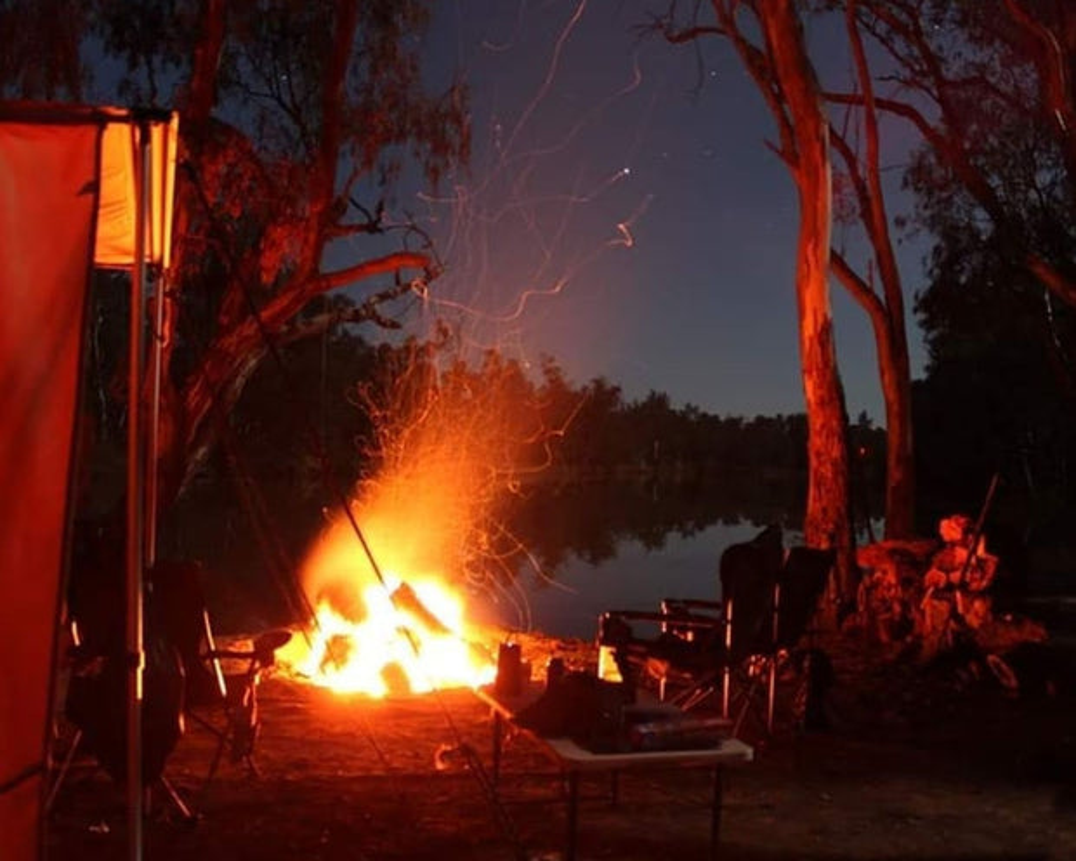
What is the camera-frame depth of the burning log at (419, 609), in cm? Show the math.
Edge pixels: (400, 582), (447, 634)
Physical span across the view ≈ 39.1 cm
Span in pixels = sqrt((447 - 400)^2 + (634 - 582)^2) = 70 px
Focal length ≈ 1320 px
Depth = focal length * physical span / span in pixels = 1320 * 39.1 / 70 = 737.3 cm
